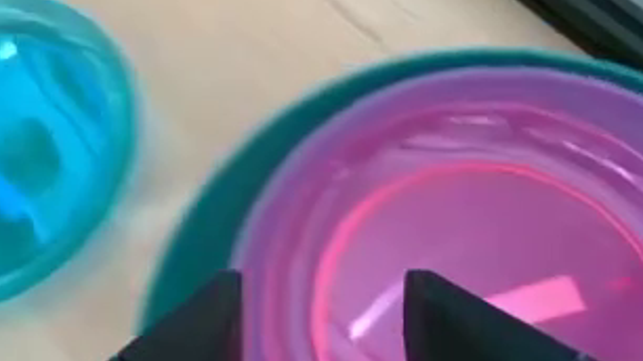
Can you tell how far the pink-red plate located at 505,236 is from the camera? [inches] Answer: 9.7 in.
Roughly how far is the spot at pixel 459,80 from the pink-red plate located at 505,236 in the actual scene? [inches] Answer: 2.3 in.
Calculate the distance from the spot at pixel 238,129 to the purple plate located at 536,282. [inches] Answer: 5.3 in.
Calculate the distance from the spot at pixel 282,162 to the spot at pixel 486,118. [inches] Answer: 3.1 in.
